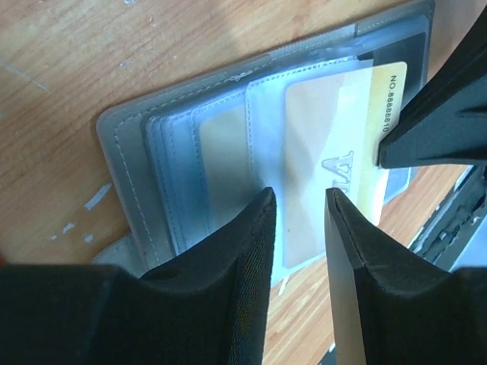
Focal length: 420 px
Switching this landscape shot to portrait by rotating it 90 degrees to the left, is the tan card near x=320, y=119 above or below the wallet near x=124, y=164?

Above

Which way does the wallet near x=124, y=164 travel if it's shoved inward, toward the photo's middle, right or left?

Right

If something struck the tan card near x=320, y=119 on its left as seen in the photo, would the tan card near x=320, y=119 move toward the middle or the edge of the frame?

The edge

